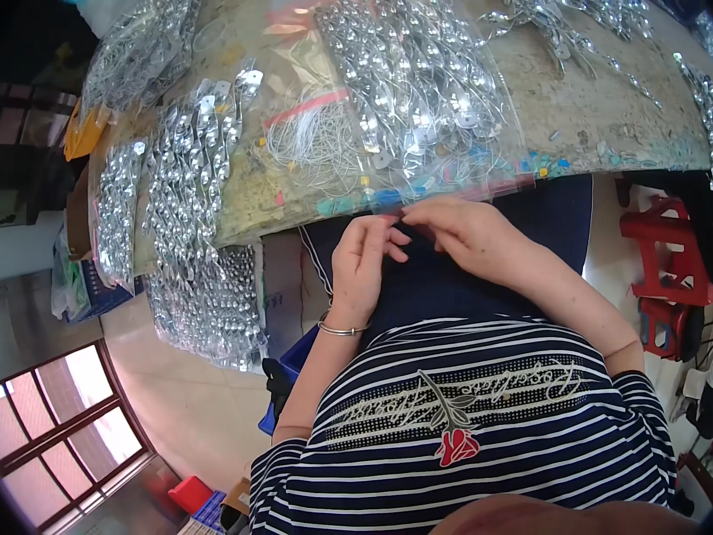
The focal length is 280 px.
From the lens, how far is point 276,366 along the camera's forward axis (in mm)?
549

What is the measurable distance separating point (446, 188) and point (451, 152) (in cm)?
4.4

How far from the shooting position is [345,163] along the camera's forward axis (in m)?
0.317

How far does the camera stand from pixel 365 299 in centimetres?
28.8

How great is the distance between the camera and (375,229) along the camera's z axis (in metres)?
0.276

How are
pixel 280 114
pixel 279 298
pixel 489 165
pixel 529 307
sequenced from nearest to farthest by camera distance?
pixel 529 307
pixel 489 165
pixel 280 114
pixel 279 298

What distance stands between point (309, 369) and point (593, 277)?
1.061 m

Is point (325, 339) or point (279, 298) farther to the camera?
point (279, 298)

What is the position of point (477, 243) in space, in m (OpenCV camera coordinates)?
(0.104, -0.021, 0.223)

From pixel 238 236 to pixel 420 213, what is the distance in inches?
9.97

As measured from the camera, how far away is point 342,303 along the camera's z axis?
0.296 meters

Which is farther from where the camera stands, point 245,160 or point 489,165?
point 245,160

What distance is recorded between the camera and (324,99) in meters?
0.307

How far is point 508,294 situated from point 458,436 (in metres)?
0.177

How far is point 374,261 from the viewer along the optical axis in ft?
0.914

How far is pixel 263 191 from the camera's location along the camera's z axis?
349mm

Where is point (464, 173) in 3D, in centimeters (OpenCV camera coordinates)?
(12.4, -10.9, 28.9)

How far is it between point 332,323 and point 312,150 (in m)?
0.212

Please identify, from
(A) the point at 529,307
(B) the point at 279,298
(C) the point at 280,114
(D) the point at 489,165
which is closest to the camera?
(A) the point at 529,307

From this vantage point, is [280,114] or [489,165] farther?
[280,114]

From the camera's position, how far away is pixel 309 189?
1.092 feet

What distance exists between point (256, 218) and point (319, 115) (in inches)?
6.31

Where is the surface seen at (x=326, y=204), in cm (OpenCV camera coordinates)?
(-3.7, -7.7, 33.1)
